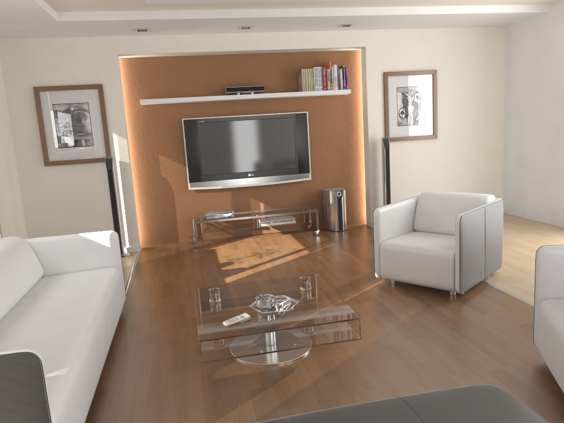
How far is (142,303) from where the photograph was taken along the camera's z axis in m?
4.09

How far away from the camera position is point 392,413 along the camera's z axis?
68.5 inches

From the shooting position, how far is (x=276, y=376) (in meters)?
2.75

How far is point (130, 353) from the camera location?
10.4 ft

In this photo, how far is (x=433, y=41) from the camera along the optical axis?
6307 mm

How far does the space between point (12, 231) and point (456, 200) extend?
178 inches

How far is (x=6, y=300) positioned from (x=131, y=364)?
2.77ft

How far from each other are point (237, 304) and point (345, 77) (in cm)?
406

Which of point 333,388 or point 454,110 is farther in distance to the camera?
point 454,110

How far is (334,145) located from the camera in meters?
6.51

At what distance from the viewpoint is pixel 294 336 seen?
2.83 meters

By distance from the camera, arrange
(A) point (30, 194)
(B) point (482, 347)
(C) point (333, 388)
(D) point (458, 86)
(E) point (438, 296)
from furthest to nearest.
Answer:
(D) point (458, 86) > (A) point (30, 194) > (E) point (438, 296) > (B) point (482, 347) > (C) point (333, 388)

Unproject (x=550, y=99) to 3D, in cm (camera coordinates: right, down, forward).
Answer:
(320, -134, 582)

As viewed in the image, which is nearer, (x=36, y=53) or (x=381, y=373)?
(x=381, y=373)

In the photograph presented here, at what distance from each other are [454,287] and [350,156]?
3.18 metres

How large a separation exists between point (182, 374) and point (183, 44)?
4.12m

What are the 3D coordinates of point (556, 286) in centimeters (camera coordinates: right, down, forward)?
(148, 40, 263)

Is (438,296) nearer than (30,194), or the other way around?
(438,296)

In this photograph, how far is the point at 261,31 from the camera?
580 cm

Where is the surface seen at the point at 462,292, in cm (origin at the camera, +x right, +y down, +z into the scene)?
(137, 61, 370)

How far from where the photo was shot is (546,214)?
607cm

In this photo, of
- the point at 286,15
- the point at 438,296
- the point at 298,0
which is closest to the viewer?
the point at 438,296

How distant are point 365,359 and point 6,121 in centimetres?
469
